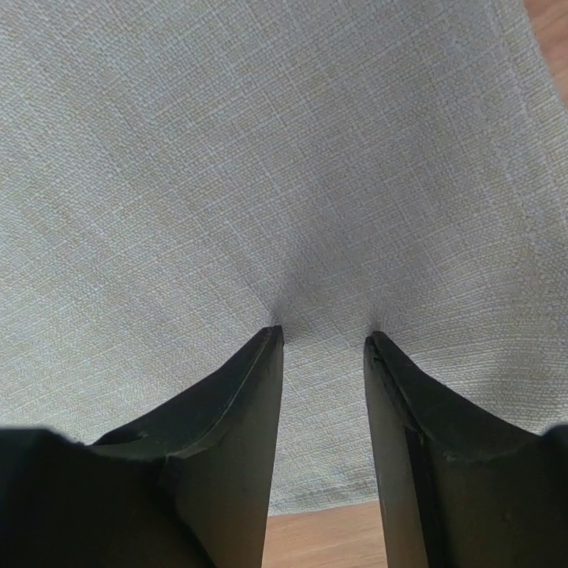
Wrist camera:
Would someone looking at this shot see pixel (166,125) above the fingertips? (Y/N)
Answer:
Y.
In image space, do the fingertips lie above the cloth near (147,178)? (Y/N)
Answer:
N.
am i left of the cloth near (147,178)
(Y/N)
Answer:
N
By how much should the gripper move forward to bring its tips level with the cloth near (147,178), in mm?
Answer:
Roughly 27 mm ahead of the tips.
